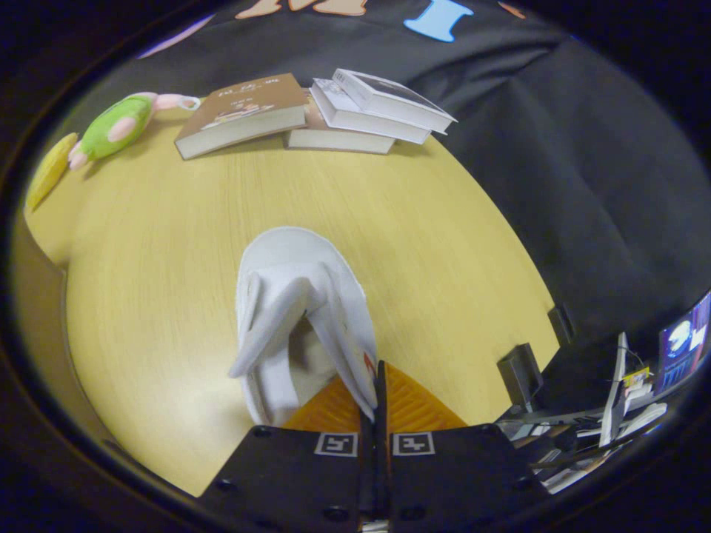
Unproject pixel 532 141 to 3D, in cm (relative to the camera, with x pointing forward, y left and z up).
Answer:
(56.5, -59.9, 52.1)

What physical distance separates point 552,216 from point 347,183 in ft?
2.306

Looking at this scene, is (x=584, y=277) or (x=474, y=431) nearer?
(x=474, y=431)

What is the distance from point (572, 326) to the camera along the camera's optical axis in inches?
11.11

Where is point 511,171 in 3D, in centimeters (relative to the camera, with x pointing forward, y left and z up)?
(67.7, -54.8, 40.4)

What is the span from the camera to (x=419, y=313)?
23.9 centimetres

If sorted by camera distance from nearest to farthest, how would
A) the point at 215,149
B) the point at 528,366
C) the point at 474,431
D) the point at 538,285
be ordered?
the point at 474,431
the point at 528,366
the point at 215,149
the point at 538,285

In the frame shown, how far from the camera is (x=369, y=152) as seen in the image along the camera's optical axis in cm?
34.3

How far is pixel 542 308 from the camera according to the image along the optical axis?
319 millimetres

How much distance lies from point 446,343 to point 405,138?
349 millimetres

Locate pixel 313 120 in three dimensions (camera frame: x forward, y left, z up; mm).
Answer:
(282, 65, 238)

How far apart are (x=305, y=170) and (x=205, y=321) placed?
22.8cm

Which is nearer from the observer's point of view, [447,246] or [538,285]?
[447,246]

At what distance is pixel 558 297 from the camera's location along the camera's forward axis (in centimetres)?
58.2

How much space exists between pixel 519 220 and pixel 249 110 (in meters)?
0.852

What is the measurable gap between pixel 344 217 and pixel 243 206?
4.38 inches

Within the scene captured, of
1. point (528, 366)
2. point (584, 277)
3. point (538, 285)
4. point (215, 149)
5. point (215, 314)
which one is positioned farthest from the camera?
point (584, 277)

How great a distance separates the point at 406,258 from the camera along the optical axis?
0.876 ft

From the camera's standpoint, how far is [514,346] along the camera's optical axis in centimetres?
26.1

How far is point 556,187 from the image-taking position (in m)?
0.539

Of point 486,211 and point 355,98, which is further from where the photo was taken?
point 486,211

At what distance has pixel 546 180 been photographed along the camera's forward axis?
1.855ft

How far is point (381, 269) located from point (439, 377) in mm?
143
